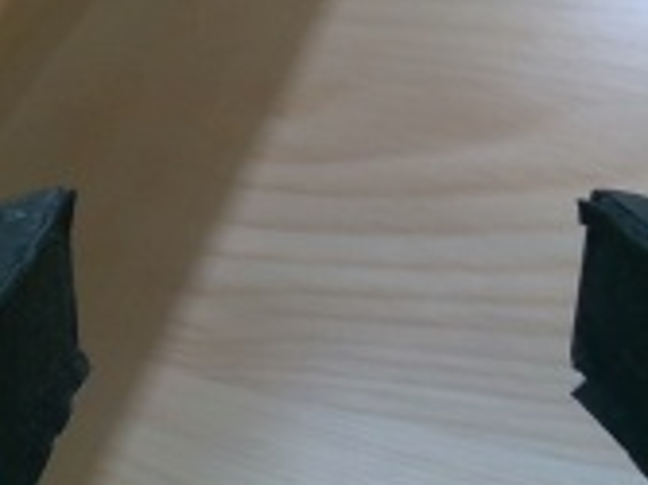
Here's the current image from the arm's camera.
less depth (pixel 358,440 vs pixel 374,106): pixel 358,440
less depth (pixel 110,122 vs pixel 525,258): pixel 110,122
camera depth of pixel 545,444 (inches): 6.1
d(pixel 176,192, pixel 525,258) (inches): 2.9
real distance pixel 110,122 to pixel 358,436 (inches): 3.0
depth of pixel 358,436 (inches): 6.4
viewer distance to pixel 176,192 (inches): 7.0
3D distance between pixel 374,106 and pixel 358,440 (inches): 3.4
